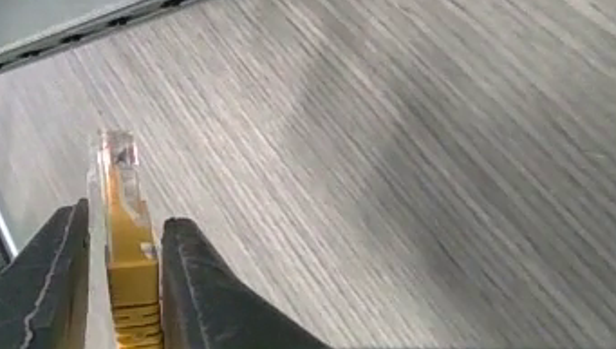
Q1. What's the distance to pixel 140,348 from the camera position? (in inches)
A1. about 5.2 in

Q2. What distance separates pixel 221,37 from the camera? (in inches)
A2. about 7.2 in

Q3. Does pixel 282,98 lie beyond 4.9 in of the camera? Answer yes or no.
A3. yes

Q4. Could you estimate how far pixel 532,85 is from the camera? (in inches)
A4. about 4.8 in

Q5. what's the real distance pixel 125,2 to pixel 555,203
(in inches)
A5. about 3.0 in

